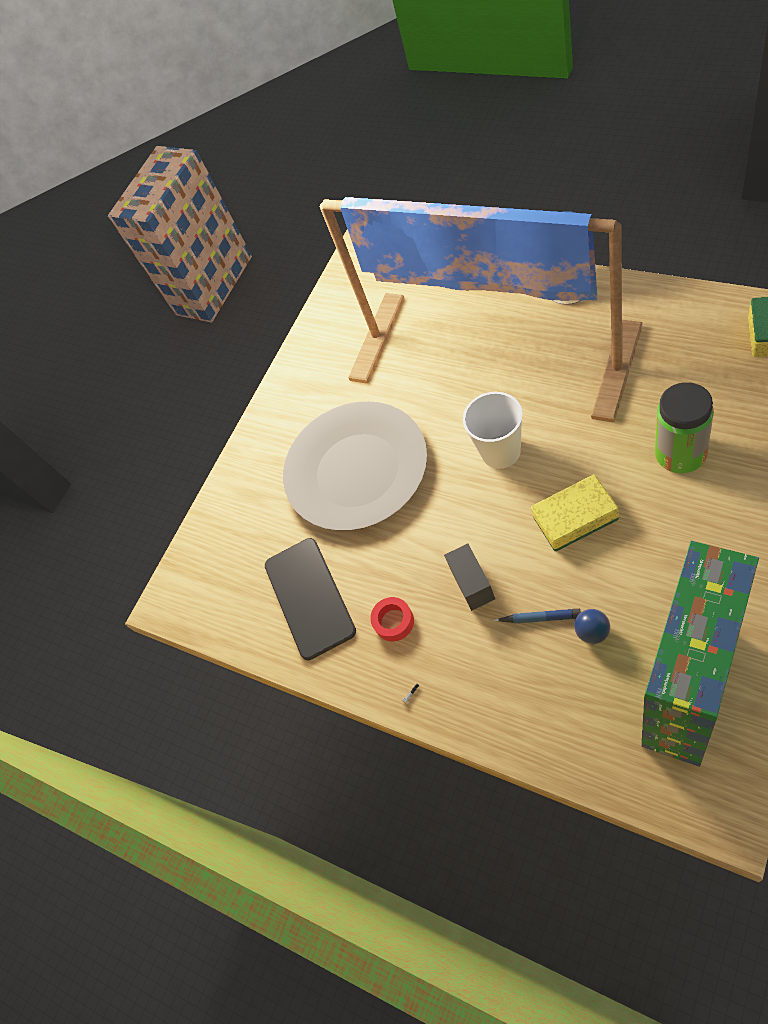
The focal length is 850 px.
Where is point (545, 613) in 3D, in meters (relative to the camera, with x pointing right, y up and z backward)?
(0.188, -0.118, -0.988)

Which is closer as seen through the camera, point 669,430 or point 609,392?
point 669,430

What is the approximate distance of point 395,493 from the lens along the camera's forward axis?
43.98 inches

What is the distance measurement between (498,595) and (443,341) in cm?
40.7

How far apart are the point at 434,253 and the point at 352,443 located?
285 millimetres

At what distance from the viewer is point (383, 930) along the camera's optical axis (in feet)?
2.369

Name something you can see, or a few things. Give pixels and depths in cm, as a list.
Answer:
- sponge [575,512]: 102.0 cm

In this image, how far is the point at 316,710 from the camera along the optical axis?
1.903 m

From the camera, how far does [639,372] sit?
3.686ft

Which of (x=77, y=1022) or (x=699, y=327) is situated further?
(x=77, y=1022)

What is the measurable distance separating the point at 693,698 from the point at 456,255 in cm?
58.3

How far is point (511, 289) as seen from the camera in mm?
1080

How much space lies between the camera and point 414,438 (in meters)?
1.142

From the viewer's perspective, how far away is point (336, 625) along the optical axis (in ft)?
3.449

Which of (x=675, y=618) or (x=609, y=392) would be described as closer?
(x=675, y=618)

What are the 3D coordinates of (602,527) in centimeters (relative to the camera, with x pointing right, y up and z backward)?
(26.6, -1.9, -103.1)

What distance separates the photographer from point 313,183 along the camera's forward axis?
9.006ft

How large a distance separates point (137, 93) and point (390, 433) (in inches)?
93.76
